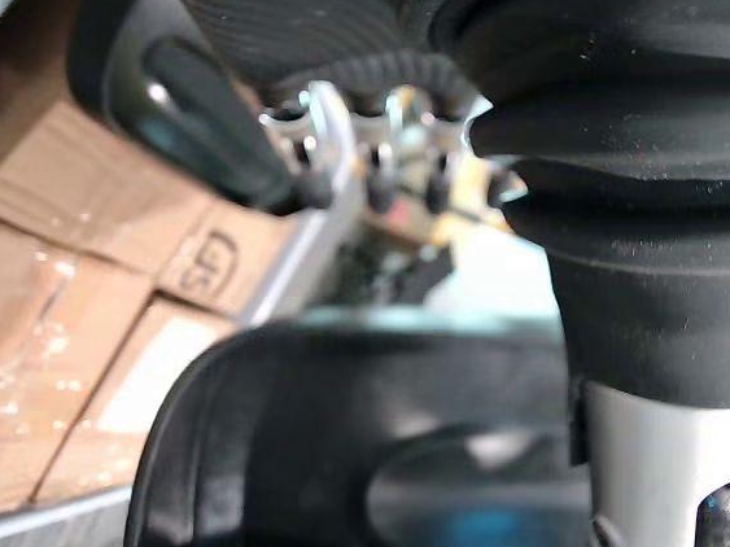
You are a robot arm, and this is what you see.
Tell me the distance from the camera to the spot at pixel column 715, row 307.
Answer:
5.8 cm
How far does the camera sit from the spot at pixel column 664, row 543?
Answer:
6.2 cm
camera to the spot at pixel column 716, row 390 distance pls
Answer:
6.1 cm
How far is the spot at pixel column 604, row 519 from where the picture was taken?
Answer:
7.0 cm
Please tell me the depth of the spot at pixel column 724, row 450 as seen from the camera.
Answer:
6.5 cm
